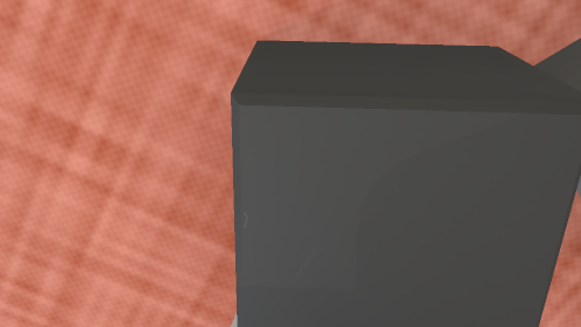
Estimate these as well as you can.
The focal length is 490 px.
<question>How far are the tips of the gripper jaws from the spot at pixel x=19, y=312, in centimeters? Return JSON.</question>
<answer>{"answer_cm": 7.1}</answer>
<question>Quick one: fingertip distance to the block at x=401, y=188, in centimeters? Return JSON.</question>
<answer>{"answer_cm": 5.9}</answer>
